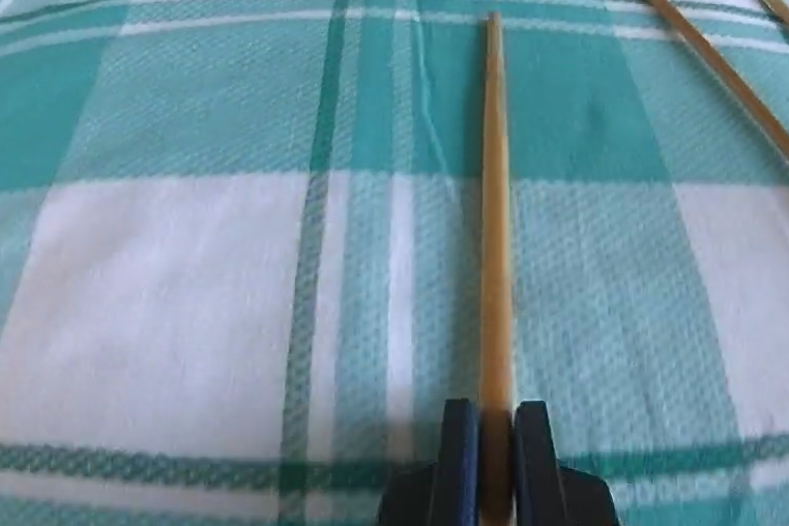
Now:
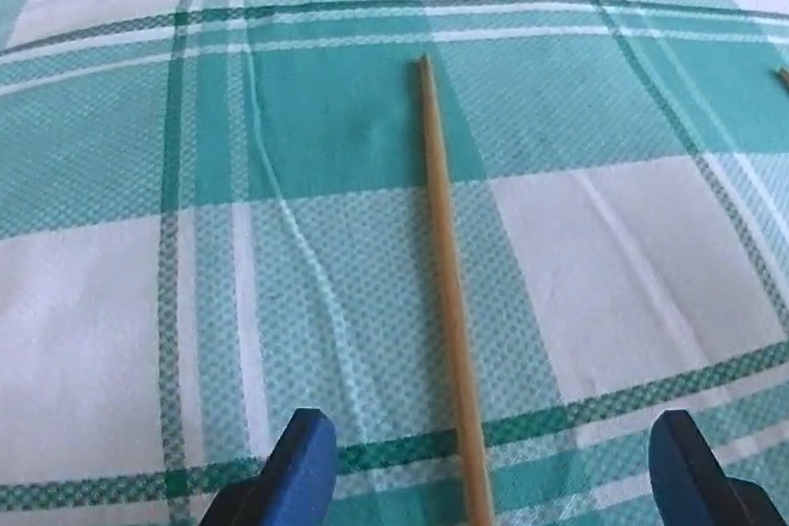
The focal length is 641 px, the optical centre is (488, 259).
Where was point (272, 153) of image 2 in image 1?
[440, 127]
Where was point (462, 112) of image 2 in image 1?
[646, 111]
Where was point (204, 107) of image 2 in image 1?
[367, 70]
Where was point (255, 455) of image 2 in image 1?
[391, 456]
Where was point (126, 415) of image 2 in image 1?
[244, 391]
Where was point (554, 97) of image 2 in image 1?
[739, 110]
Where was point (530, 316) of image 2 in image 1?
[713, 338]
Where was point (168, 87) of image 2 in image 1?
[327, 45]
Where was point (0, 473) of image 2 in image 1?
[81, 434]
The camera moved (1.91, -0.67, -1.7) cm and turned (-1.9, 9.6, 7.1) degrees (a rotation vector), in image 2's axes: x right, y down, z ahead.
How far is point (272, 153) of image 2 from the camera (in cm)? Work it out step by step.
Match in image 1: (440, 127)
Lens distortion: too large to triangulate
Depth ≈ 18.7 cm
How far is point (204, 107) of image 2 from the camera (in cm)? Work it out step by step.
Match in image 1: (367, 70)
Lens distortion: too large to triangulate
Depth ≈ 19.2 cm
